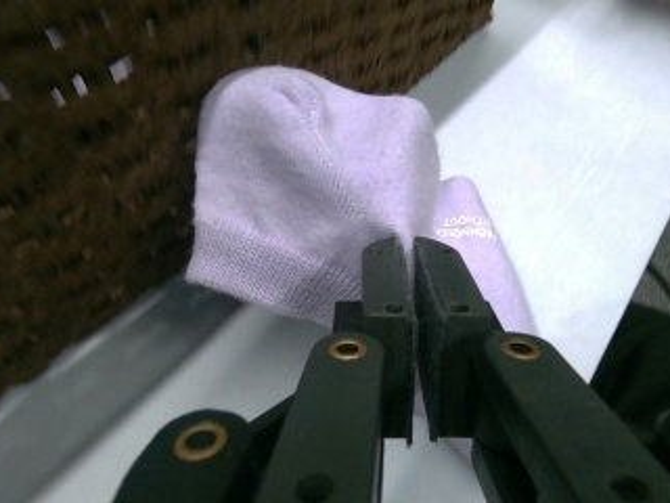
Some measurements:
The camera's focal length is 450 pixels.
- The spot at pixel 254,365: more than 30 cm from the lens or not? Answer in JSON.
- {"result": false}
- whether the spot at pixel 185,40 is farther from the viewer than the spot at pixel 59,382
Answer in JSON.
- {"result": false}
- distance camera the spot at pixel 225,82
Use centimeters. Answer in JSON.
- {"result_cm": 12.1}
